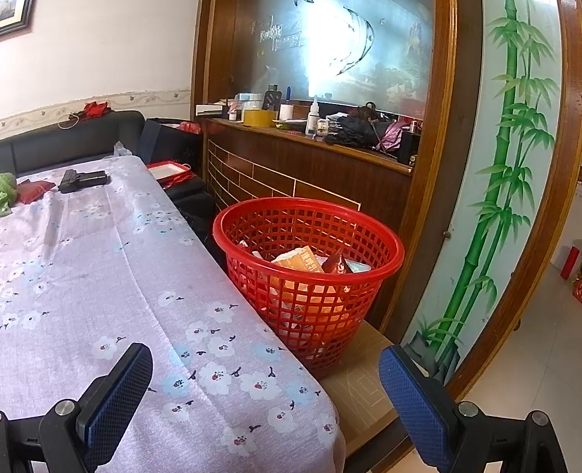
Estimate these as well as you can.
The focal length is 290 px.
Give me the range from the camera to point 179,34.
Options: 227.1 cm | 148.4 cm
148.4 cm
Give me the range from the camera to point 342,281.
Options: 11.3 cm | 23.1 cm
23.1 cm
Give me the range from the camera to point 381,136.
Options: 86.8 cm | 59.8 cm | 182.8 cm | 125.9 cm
59.8 cm
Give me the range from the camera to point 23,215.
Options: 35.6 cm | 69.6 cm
35.6 cm
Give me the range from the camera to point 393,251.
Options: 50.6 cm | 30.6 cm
30.6 cm
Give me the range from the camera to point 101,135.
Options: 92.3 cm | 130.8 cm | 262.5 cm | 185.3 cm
130.8 cm
